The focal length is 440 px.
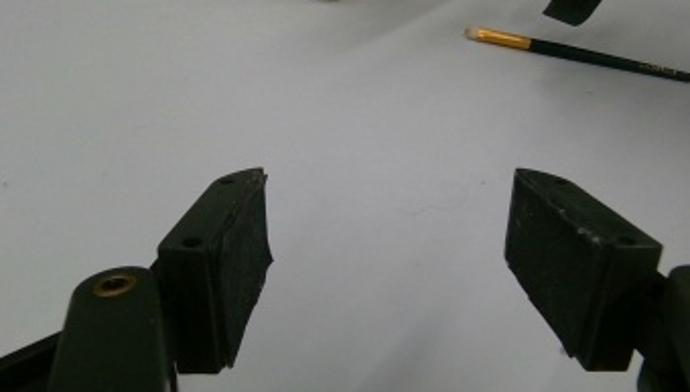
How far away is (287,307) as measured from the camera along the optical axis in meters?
0.162

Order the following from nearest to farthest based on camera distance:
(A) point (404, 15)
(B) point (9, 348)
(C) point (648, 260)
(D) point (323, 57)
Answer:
(C) point (648, 260) → (B) point (9, 348) → (D) point (323, 57) → (A) point (404, 15)

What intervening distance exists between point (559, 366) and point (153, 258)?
0.510 feet

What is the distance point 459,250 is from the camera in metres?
0.184

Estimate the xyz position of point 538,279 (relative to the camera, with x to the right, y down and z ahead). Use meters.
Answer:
(0.041, 0.018, 0.092)

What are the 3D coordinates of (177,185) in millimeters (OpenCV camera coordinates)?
(-73, -4, 196)

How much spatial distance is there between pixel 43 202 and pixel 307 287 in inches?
4.54

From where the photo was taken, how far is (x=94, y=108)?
224 mm

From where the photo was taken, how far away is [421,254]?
0.181 metres

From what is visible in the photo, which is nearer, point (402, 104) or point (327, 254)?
point (327, 254)

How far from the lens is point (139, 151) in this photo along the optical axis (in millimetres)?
208

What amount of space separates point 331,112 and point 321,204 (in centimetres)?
6.4

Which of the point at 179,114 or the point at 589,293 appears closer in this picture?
the point at 589,293

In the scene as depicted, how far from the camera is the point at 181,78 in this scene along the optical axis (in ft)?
0.811

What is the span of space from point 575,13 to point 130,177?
0.249 meters

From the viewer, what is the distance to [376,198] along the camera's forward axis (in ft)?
0.655

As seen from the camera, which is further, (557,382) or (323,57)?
(323,57)

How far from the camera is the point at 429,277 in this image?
174 mm

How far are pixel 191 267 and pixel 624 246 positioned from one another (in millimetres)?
71

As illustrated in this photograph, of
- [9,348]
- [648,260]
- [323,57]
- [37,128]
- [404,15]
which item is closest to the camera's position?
[648,260]

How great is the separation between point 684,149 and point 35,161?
0.328 meters

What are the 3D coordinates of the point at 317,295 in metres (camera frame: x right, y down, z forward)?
(-0.010, 0.037, 0.166)

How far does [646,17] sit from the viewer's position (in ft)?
1.103
